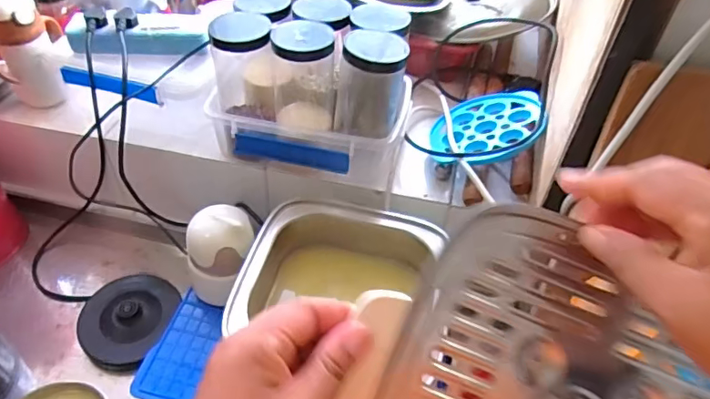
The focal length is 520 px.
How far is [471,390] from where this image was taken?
0.297 meters

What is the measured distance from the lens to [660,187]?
24.9 centimetres

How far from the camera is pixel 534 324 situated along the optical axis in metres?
0.302

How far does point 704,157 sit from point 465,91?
38.5 centimetres

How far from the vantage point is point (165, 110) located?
26.50 inches

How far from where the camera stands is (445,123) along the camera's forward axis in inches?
28.00

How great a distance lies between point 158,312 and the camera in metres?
0.711

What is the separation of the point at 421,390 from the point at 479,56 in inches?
27.16

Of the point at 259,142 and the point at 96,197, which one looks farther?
the point at 96,197

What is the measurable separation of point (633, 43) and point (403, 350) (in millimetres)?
329

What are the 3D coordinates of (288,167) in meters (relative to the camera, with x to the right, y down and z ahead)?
(-0.089, -0.043, 0.681)

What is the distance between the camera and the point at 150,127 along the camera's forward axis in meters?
0.673

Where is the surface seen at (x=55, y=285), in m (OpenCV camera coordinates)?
(-0.550, 0.158, 0.924)

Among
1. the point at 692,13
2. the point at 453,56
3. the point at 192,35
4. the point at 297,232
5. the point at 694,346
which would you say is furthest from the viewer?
the point at 453,56

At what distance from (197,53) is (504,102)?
41.9 cm

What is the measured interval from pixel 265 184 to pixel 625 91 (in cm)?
43.1

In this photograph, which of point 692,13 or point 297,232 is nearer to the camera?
point 692,13

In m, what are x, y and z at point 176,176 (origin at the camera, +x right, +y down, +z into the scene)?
(-0.278, -0.036, 0.792)

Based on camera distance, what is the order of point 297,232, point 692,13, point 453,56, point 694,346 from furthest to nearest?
point 453,56 → point 297,232 → point 692,13 → point 694,346

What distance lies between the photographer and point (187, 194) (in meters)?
0.805

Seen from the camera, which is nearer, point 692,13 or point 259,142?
point 692,13

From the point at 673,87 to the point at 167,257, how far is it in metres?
0.684

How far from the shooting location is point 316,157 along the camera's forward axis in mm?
646
